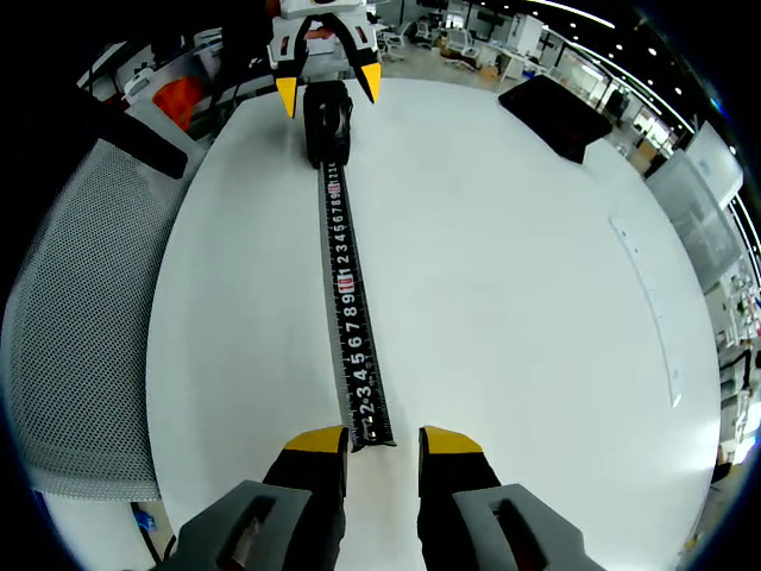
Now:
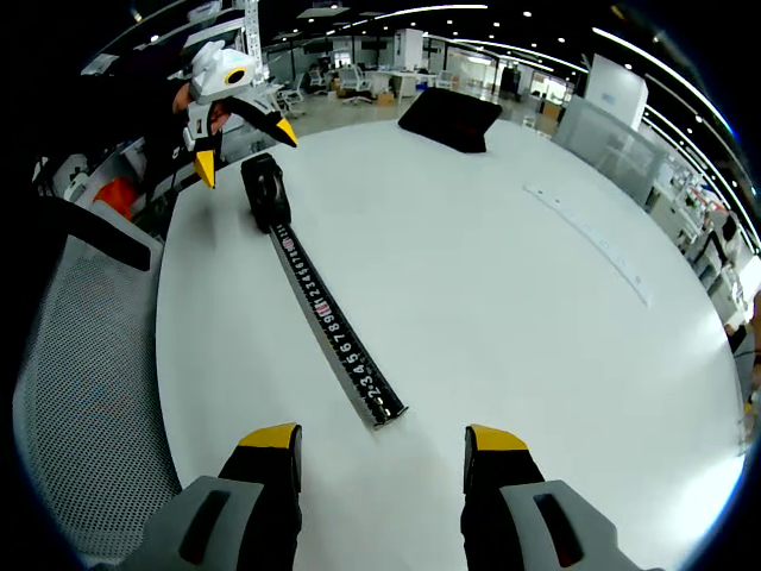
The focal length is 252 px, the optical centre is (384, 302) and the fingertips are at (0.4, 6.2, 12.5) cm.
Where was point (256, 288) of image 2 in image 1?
[282, 229]
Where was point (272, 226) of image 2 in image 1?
[324, 163]
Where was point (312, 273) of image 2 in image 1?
[348, 233]
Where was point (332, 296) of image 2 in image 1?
[360, 272]
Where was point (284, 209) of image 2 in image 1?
[343, 147]
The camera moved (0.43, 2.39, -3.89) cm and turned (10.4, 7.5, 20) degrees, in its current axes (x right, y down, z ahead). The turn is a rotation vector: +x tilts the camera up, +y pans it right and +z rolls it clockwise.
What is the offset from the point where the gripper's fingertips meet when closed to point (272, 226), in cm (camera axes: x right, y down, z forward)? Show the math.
Same point in image 1: (324, 163)
Lens distortion: too large to triangulate
Estimated depth ≈ 27.2 cm
Right of the camera ≈ -13.3 cm
Down from the camera ≈ -9.1 cm
Offset = (right, down, depth) − fingertips = (-13.3, -9.1, 27.2) − (0.4, 6.2, 12.5) = (-13.7, -15.3, 14.7) cm
Is that point where the fingertips would close? no
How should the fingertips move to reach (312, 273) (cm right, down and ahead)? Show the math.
Same point in image 1: (348, 233)
Lens distortion: small
With the camera's turn undone = (348, 233) rotated by (-10.4, -7.5, -20) degrees = (302, 300)
Disparity in y = 300 − 273 = 27 px
Pixels from centre = 300 − 302 = -2 px
Depth = (focal length × move down − pixels from centre × move ahead) ÷ disparity = (252 × 2.39 − (-2) × (-3.89)) ÷ 27 = (602.28 − 7.78) ÷ 27 = 594.5 ÷ 27 = 22.0 cm
Right of the camera ≈ -6.5 cm
Down from the camera ≈ -2.7 cm
Offset = (right, down, depth) − fingertips = (-6.5, -2.7, 22.0) − (0.4, 6.2, 12.5) = (-6.9, -8.9, 9.5) cm
Is that point where the fingertips would close? no
